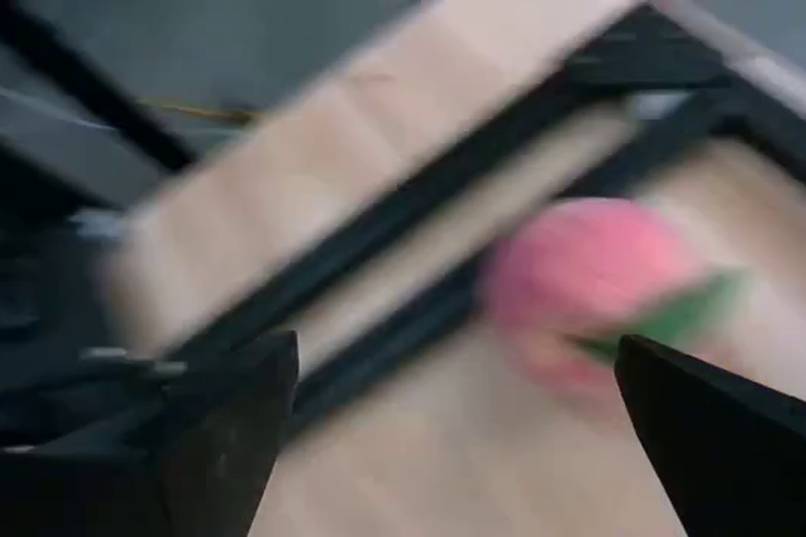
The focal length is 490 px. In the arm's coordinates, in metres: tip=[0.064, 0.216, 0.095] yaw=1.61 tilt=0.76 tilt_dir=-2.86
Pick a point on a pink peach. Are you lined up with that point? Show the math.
Pink peach: at (585, 291)
Spot straight below the gripper: (503, 409)
Gap right in the image: about 0.033 m
Gap up in the image: about 0.032 m
Image right, in the arm's axes = (cos(yaw), sin(yaw)) = (cos(1.61), sin(1.61)) = (-0.039, 0.999)
Image up, in the arm's axes = (-sin(yaw), cos(yaw)) = (-0.999, -0.039)
Move = gap right * image right + gap up * image up = 0.033 * (-0.039, 0.999) + 0.032 * (-0.999, -0.039) = (-0.033, 0.032) m
New position = tip + move = (0.064, 0.216) + (-0.033, 0.032) = (0.031, 0.248) m
Distance to move = sqrt((-0.033)^2 + 0.032^2) = 0.046 m
Lined up (within 0.02 m)? 0.046 >= 0.02, so no
